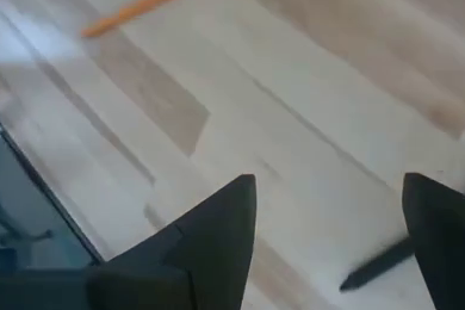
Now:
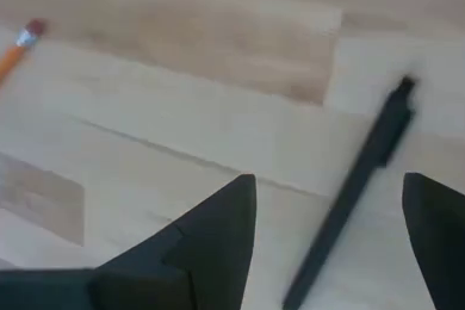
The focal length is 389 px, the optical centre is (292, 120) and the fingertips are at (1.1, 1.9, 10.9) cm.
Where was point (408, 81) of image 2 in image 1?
out of view
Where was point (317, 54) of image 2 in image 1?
out of view
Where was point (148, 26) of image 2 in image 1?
[320, 3]
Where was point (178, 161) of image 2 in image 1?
[303, 129]
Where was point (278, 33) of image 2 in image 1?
[442, 59]
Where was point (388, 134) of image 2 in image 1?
out of view
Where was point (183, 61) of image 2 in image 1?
[340, 46]
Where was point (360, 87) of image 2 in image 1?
out of view
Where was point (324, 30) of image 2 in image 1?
out of view
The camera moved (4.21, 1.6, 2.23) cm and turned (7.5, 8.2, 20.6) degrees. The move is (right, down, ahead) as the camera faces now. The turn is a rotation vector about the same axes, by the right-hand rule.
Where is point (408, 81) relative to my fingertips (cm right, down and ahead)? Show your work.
In image 1: out of view, so can't triangulate
Depth ≈ 16.2 cm
Right of the camera = (x - centre x) · depth / focal length = (408 - 292) · 16.2 / 389 = 4.8 cm
Down from the camera = (y - centre y) · depth / focal length = (81 - 120) · 16.2 / 389 = -1.6 cm
From the fingertips = (right, down, depth) - fingertips = (4.8, -1.6, 16.2) - (1.1, 1.9, 10.9) = (3.7, -3.5, 5.3) cm
Between the fingers? no
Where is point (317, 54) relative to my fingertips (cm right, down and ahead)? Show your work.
In image 1: out of view, so can't triangulate
Depth ≈ 17.4 cm
Right of the camera = (x - centre x) · depth / focal length = (317 - 292) · 17.4 / 389 = 1.1 cm
Down from the camera = (y - centre y) · depth / focal length = (54 - 120) · 17.4 / 389 = -3.0 cm
From the fingertips = (right, down, depth) - fingertips = (1.1, -3.0, 17.4) - (1.1, 1.9, 10.9) = (0.0, -4.9, 6.5) cm
Between the fingers? no
